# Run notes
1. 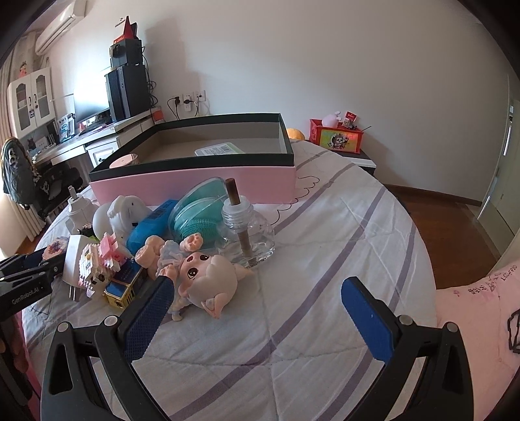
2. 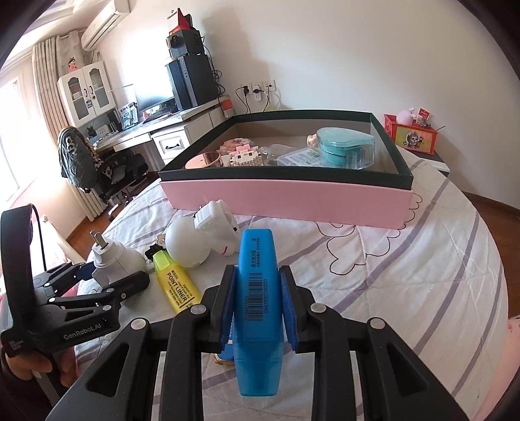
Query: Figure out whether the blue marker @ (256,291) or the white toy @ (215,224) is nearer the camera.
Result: Closer: the blue marker
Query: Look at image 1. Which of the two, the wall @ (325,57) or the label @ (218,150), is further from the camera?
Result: The farther one is the wall.
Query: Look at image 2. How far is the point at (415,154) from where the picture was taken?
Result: It's about 83.9 cm away.
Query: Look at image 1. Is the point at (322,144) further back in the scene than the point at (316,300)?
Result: Yes.
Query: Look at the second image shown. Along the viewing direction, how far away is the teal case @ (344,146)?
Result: Depth: 15.8 cm.
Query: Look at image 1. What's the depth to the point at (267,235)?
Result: Maybe 16.4 cm.
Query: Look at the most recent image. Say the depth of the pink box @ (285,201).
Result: 18.8 cm, roughly.
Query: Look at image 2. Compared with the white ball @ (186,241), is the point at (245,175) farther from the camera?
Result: Yes.
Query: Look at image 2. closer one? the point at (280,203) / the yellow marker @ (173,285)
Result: That would be the yellow marker @ (173,285).
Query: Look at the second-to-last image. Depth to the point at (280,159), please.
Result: The point at (280,159) sits about 19.2 cm away.
